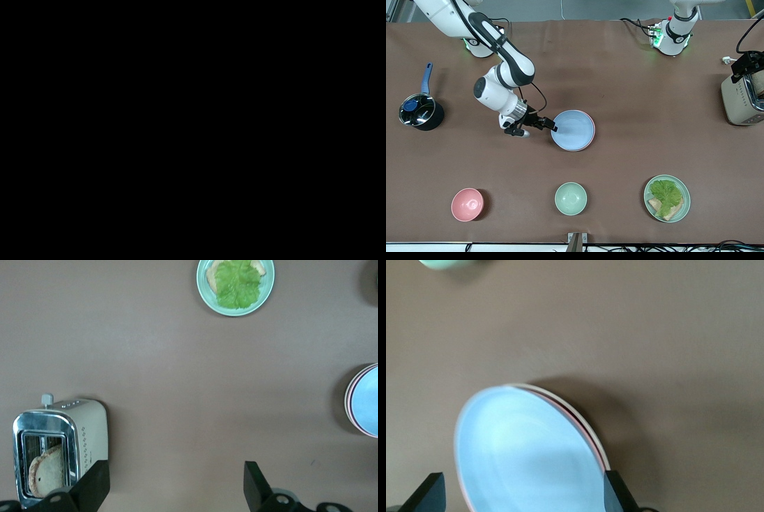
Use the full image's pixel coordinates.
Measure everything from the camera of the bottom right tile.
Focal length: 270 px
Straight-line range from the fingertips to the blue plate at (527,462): 5.2 inches.
